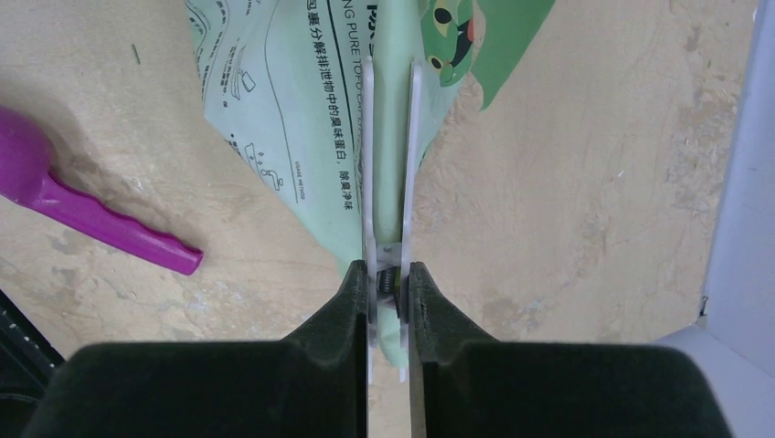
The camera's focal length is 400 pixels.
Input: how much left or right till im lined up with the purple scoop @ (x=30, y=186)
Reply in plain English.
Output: The left/right gap between the gripper fingers and the purple scoop @ (x=30, y=186) measures 8.9 inches to the left.
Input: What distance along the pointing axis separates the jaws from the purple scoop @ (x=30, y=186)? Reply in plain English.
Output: The gripper's remaining advance to be level with the purple scoop @ (x=30, y=186) is 3.5 inches.
